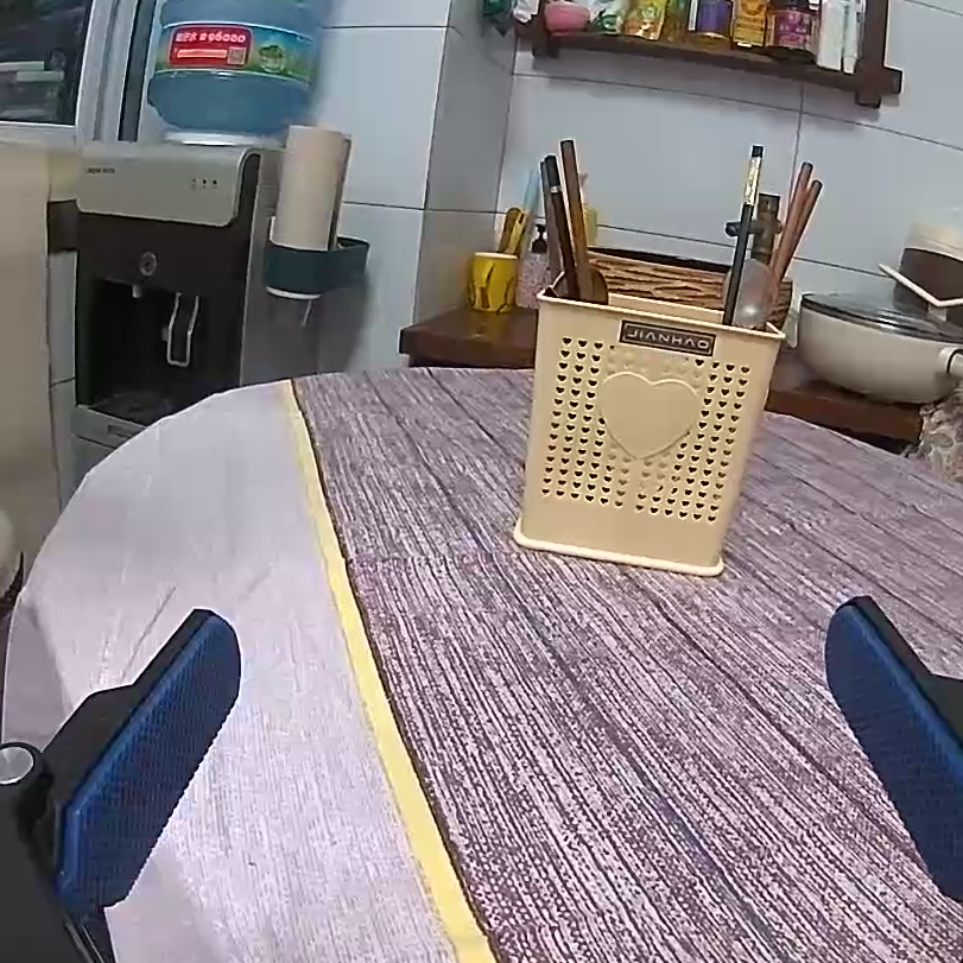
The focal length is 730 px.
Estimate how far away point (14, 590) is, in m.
0.486
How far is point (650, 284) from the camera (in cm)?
102.5
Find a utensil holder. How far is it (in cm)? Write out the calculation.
Pixel: (650, 393)
Endpoints: (531, 414), (750, 449)
Span in pixels = √((750 − 531)² + (449 − 414)²) = 222 px
Physical span ≈ 12.9 cm
Distance = focal length × physical span / span in pixels = 730 × 12.9 / 222 = 42.4 cm
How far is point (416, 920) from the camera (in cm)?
17.9
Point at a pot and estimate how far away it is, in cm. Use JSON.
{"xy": [861, 346], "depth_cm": 95.5}
